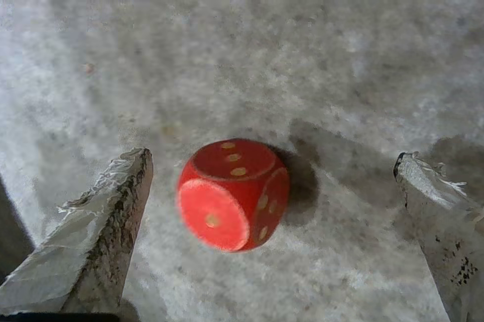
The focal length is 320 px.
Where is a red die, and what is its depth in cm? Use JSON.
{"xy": [233, 194], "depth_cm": 15.8}
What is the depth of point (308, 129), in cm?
17.5
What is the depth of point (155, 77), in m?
0.208
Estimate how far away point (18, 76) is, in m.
0.285
